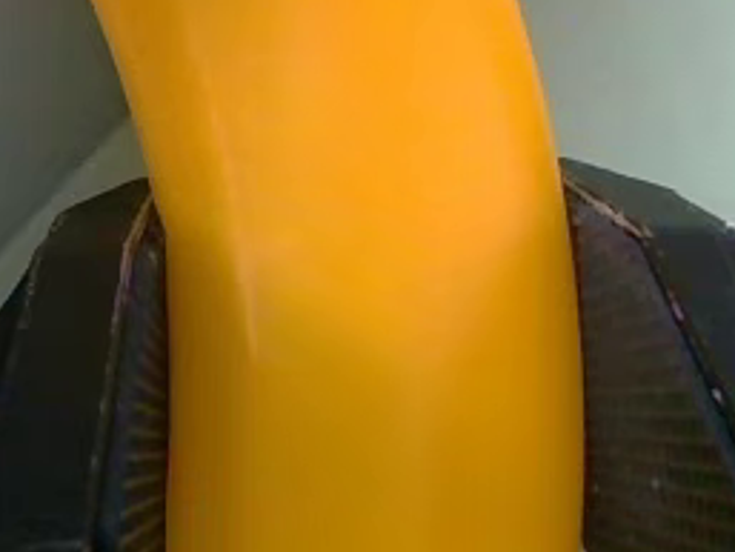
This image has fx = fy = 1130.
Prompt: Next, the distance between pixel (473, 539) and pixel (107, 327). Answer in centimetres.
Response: 3.0 centimetres.

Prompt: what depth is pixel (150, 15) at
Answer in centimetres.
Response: 7.9 centimetres.

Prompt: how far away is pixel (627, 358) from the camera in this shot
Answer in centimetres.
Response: 7.8 centimetres.

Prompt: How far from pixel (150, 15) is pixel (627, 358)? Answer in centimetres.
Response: 4.1 centimetres.

